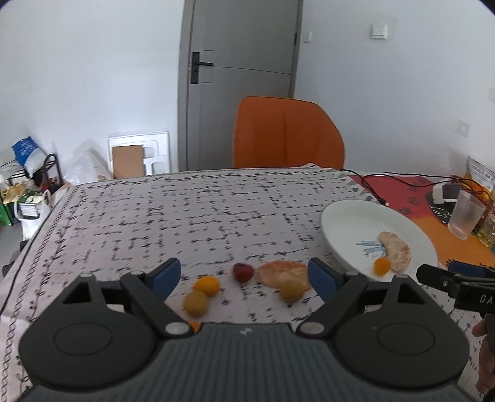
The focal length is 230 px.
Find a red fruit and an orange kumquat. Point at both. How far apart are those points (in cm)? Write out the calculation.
Red fruit: pixel (243, 272), depth ~ 25.7 cm
Orange kumquat: pixel (206, 285), depth ~ 23.5 cm
Gap across the image ~ 4.0 cm
Depth gap = 25.7 - 23.5 = 2.2 cm
Straight-line distance = sqrt(gap across the image**2 + depth gap**2) = sqrt(4.0**2 + 2.2**2) = 4.6 cm
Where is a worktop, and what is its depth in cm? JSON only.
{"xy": [186, 210], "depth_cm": 37.7}
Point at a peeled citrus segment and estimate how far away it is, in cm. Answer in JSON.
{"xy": [283, 272], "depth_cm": 26.4}
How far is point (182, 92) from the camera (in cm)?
144.5
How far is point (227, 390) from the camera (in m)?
0.04
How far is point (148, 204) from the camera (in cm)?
38.5
